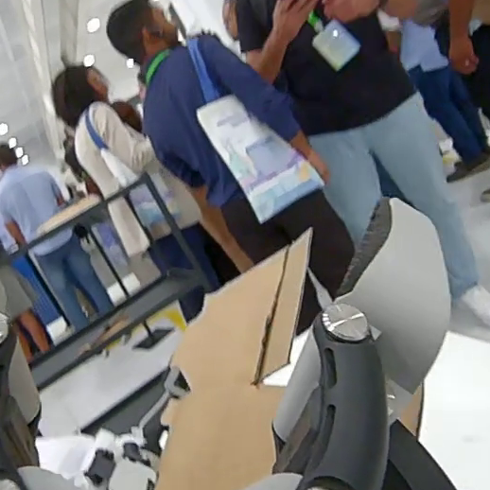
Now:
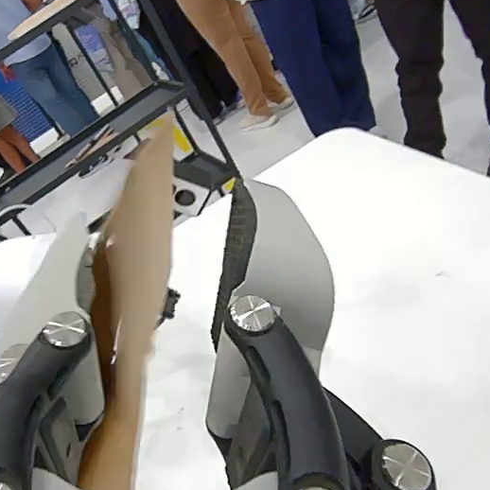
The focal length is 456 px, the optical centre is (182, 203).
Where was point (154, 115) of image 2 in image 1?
[164, 305]
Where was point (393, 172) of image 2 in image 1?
hidden
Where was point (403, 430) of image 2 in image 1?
out of view
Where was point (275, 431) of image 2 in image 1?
on the gripper
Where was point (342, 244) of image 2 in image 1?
hidden
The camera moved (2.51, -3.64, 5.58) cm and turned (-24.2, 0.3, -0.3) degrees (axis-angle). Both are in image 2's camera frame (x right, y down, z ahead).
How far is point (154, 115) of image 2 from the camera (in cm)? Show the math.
Same point in image 1: (164, 305)
Lens distortion: small
Without the rotation = (164, 305) rotated by (24.2, -0.3, 0.3) degrees = (162, 109)
Parallax in x = 162 − 154 = 8 px, too small to triangulate
Depth by eye ≈ 138.3 cm
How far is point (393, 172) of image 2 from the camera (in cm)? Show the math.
Same point in image 1: hidden, so can't triangulate
Depth by eye ≈ 61.1 cm
